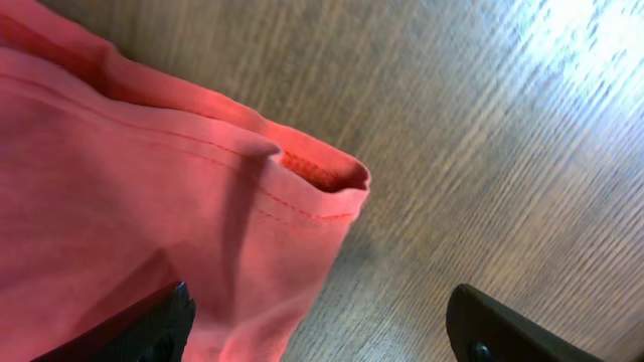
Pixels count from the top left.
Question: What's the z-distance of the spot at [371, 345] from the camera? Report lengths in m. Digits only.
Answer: 0.147

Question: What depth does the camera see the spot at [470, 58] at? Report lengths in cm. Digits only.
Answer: 9.9

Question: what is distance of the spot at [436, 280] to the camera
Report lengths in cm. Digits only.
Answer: 13.2

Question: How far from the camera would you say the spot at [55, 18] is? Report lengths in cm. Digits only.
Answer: 9.5

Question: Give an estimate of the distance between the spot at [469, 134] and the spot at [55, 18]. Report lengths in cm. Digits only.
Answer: 13.2

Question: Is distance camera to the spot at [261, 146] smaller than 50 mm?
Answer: No

